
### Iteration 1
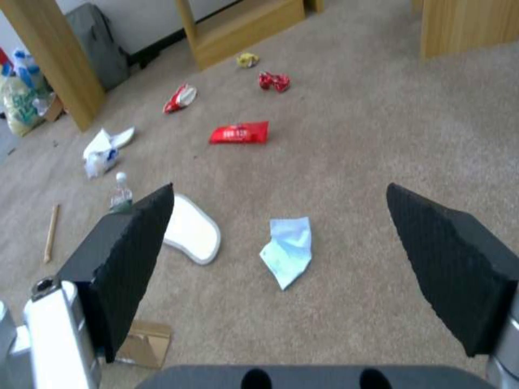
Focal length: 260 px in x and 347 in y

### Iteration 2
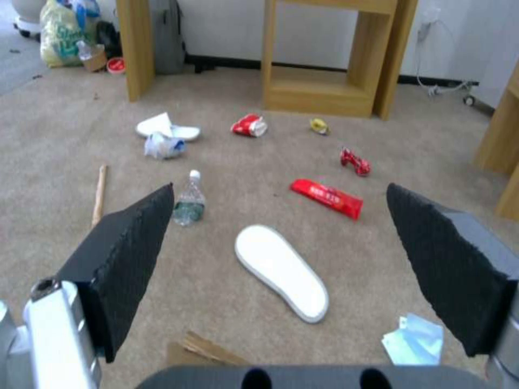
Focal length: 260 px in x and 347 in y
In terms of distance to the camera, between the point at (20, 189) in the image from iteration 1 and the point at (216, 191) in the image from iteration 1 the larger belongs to the point at (20, 189) in the image from iteration 1.
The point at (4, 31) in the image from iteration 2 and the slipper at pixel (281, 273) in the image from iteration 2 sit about 107.6 inches from each other.
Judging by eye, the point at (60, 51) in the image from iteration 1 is 53.6 inches from the camera.
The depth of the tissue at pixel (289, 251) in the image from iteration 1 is 20.9 inches.
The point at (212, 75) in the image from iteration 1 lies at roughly 50.2 inches from the camera.
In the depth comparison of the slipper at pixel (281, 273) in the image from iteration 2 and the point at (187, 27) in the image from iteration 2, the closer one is the slipper at pixel (281, 273) in the image from iteration 2.
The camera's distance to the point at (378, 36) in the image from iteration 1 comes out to 39.0 inches.
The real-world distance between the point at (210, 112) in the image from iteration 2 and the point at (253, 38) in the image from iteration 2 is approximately 30.0 inches.
